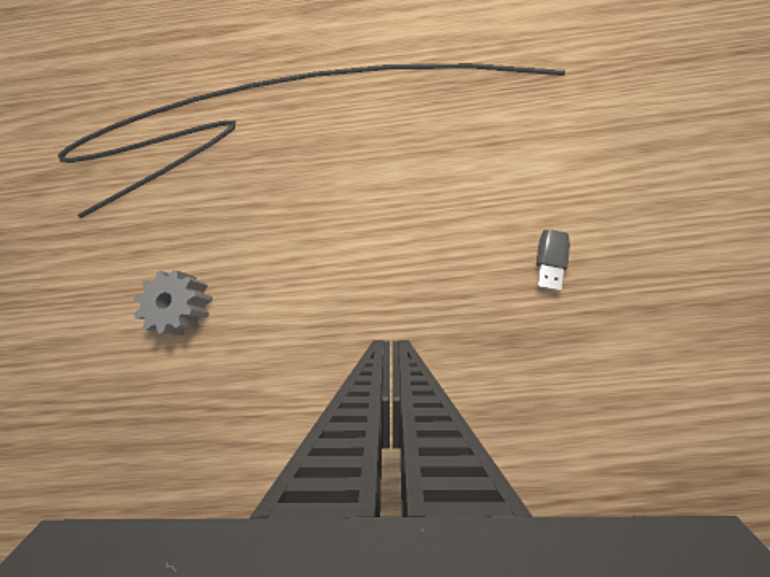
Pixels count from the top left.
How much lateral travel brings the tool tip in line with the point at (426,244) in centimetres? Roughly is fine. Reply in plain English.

Compared with the fingertips, the point at (426,244) sits off to the side by 2 centimeters right.

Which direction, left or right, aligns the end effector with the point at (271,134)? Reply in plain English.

The lateral correction needed for the point at (271,134) is to the left.

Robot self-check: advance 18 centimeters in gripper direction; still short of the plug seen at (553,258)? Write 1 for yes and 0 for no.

0

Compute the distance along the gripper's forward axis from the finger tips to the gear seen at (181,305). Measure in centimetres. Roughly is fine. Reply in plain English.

The along-axis distance from the fingertips to the gear seen at (181,305) works out to 7 centimeters.

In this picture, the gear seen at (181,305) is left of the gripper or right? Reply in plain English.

Measured against the claw, the gear seen at (181,305) lies left.

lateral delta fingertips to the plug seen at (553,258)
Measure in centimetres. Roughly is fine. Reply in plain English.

Relative to the jaws, the side-to-side position of the plug seen at (553,258) is 9 centimeters right.

